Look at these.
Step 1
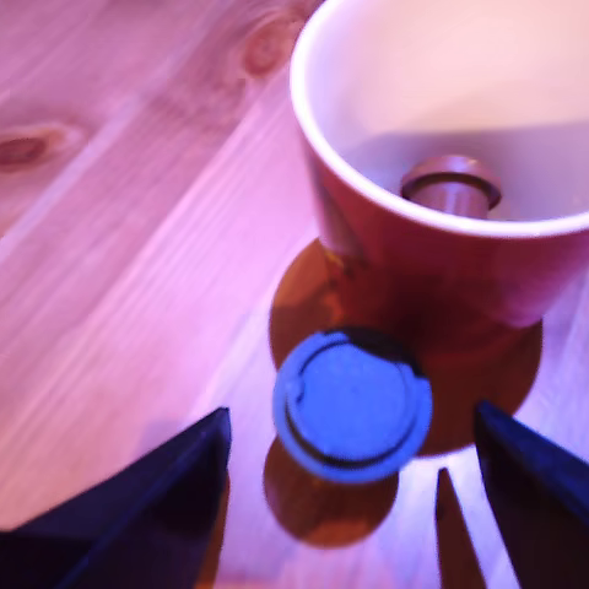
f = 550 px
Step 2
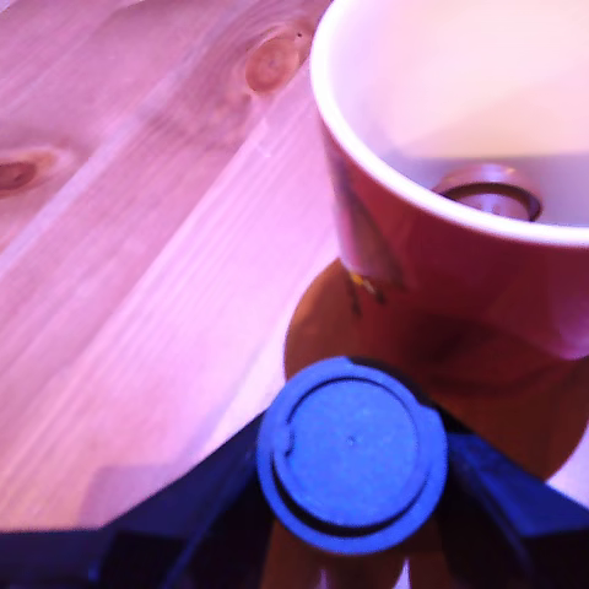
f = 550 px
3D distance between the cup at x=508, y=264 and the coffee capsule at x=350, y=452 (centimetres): 4.0
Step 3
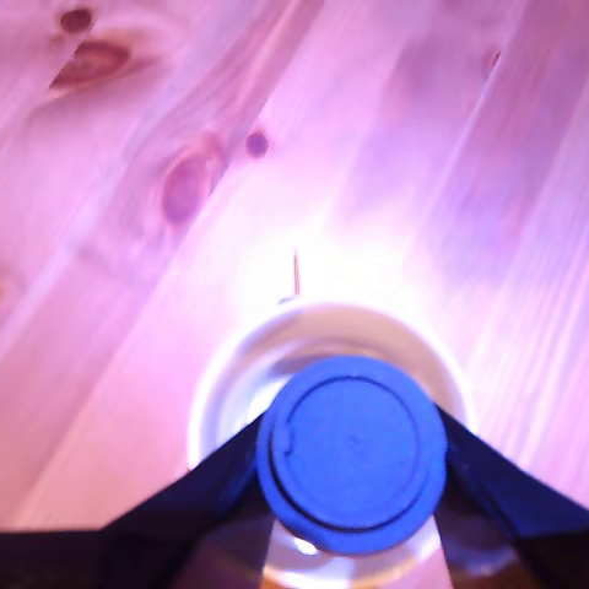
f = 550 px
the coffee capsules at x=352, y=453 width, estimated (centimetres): 3.5
